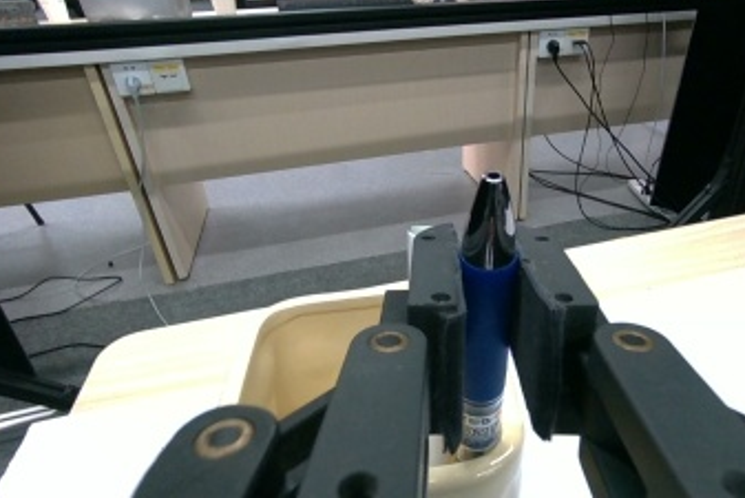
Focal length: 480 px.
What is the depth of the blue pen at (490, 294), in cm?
10.2
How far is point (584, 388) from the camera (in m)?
0.077
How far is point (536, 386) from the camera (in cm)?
8.2
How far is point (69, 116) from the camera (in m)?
1.276
